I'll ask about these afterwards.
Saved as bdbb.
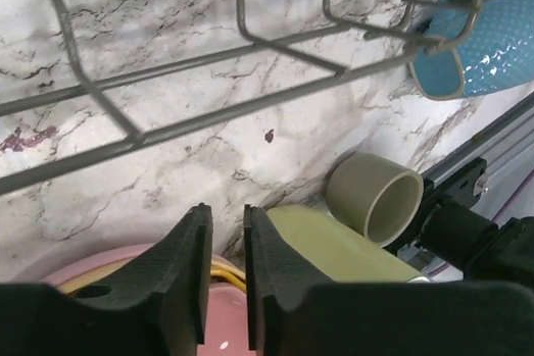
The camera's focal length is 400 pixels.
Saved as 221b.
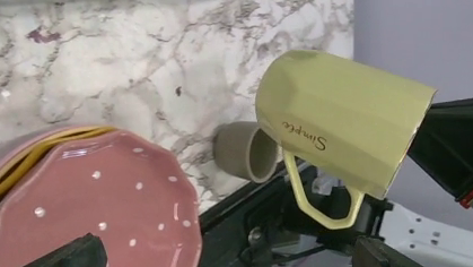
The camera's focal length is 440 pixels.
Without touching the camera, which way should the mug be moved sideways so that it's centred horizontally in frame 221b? left
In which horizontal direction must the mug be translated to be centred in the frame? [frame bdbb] left
